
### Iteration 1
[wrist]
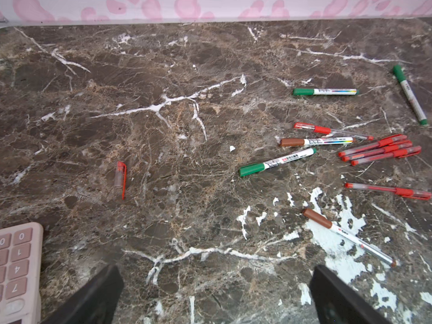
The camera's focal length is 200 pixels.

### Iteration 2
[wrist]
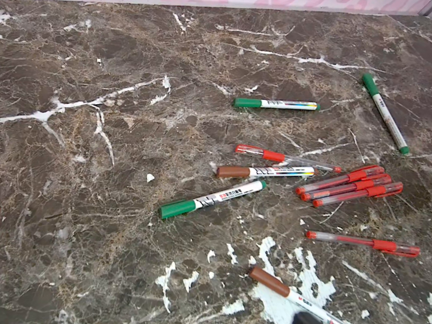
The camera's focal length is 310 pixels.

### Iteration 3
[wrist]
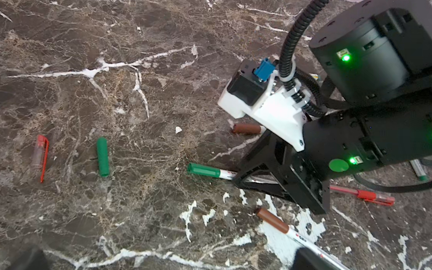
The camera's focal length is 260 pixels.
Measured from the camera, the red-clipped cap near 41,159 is 26.0 centimetres away.
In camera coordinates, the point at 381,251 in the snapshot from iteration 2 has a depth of 43.8 centimetres.
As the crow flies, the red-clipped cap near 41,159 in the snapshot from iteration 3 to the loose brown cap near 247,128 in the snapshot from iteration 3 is 27.2 centimetres.
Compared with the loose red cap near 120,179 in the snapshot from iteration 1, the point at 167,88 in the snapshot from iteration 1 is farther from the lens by 7.4 centimetres.
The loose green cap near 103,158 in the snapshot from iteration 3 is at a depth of 28.4 centimetres.
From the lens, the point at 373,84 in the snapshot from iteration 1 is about 43.3 centimetres away.
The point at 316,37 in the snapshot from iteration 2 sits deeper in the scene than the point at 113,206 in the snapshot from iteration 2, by 30.5 centimetres.
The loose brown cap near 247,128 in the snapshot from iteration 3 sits 39.0 centimetres from the camera.
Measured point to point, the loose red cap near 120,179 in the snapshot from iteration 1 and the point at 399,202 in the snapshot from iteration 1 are 44.2 centimetres apart.
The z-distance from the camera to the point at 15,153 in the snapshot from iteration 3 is 25.6 centimetres.
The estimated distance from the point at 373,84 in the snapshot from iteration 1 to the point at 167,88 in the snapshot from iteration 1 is 43.2 centimetres.
